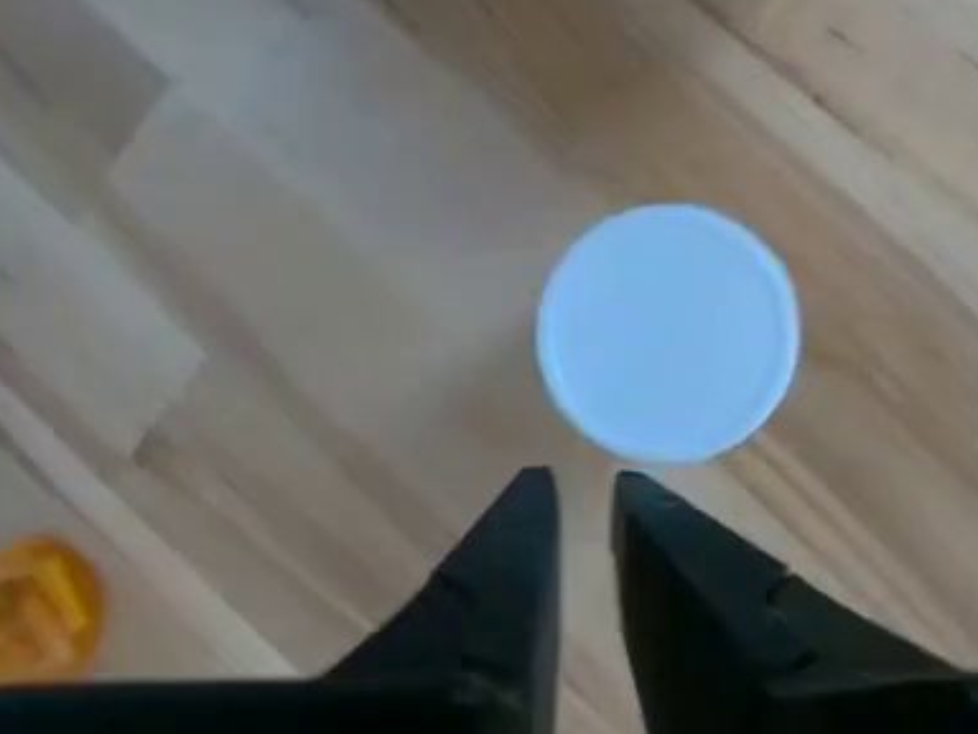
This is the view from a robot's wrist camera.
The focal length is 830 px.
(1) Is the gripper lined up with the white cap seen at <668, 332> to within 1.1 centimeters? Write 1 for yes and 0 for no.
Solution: 0
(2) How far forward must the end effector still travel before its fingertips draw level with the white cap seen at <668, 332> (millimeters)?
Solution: 11 millimeters.
